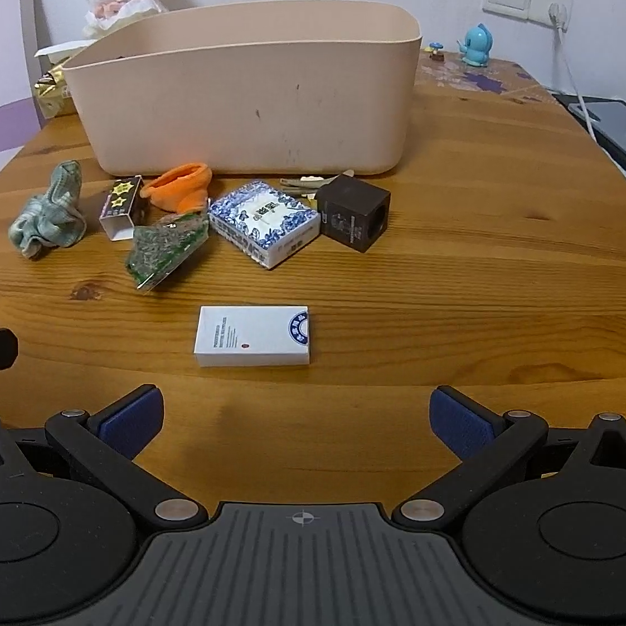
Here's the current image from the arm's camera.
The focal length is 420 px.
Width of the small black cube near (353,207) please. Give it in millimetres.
50 mm.
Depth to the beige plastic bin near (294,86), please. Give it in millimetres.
254 mm.
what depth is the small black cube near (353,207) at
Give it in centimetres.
25.1 cm.
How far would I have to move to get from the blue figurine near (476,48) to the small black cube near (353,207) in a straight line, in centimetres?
48.3 cm.
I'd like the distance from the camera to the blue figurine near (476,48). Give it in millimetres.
520 mm.
